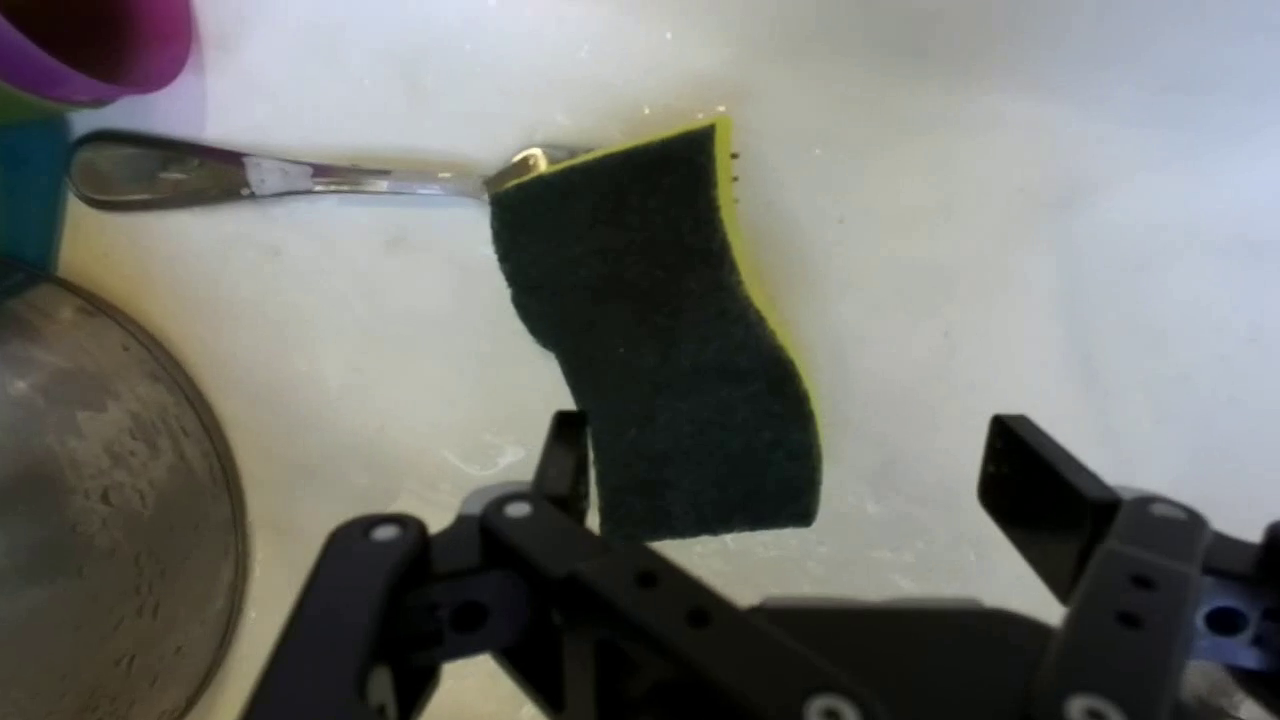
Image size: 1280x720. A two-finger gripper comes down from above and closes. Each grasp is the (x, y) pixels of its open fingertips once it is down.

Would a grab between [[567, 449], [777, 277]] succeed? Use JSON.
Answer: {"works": true}

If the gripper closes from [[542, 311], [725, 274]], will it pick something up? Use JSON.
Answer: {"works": false, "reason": "too_narrow"}

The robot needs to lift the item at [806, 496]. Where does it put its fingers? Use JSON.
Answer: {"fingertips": [[540, 394], [809, 308]]}

